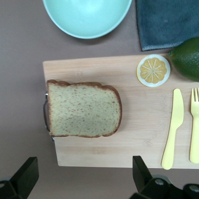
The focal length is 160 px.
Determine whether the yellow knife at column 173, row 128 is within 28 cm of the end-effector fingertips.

Yes

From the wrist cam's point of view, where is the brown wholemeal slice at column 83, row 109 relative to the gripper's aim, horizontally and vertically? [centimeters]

Left 1.1 cm; up 2.5 cm

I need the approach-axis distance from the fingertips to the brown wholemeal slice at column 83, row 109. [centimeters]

~15.1 cm

